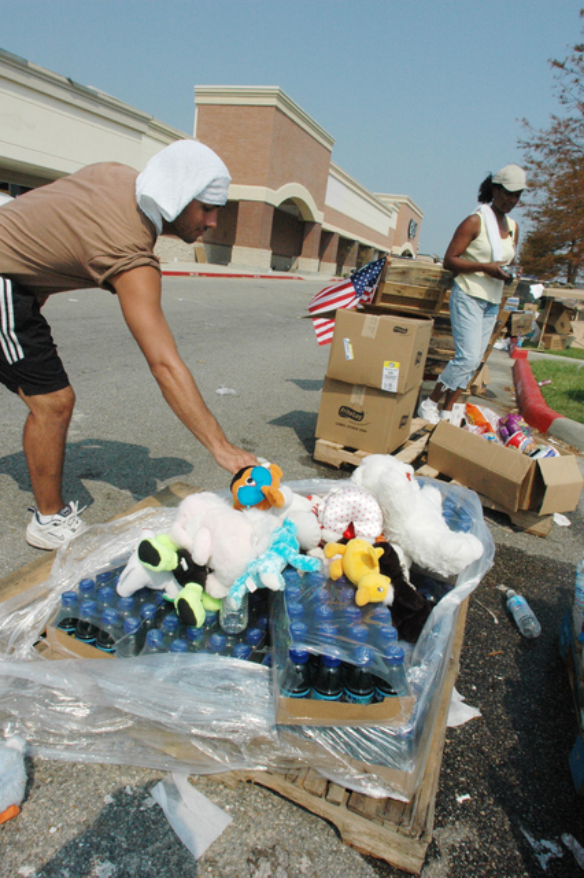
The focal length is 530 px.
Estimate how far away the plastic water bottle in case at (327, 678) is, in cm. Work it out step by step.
Edges: (327, 656), (327, 701)
Physical span ≈ 12.7 cm
Apparent span = 701 - 656 = 45 px
Depth = focal length × physical span / apparent span = 530 × 12.7 / 45 = 149.6 cm
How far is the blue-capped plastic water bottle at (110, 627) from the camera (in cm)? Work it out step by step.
Edges: (115, 608), (105, 652)
Physical span ≈ 13.9 cm
Apparent span = √((115 - 105)² + (652 - 608)²) = 45 px
Depth = focal length × physical span / apparent span = 530 × 13.9 / 45 = 163.7 cm
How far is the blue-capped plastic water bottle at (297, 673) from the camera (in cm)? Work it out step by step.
Edges: (299, 649), (294, 697)
Physical span ≈ 14.0 cm
Apparent span = √((299 - 294)² + (697 - 649)²) = 48 px
Depth = focal length × physical span / apparent span = 530 × 14.0 / 48 = 154.6 cm
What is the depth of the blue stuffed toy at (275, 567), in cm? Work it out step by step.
Edges: (232, 608), (309, 556)
Physical span ≈ 28.9 cm
Apparent span = √((309 - 232)² + (608 - 556)²) = 93 px
Depth = focal length × physical span / apparent span = 530 × 28.9 / 93 = 164.7 cm
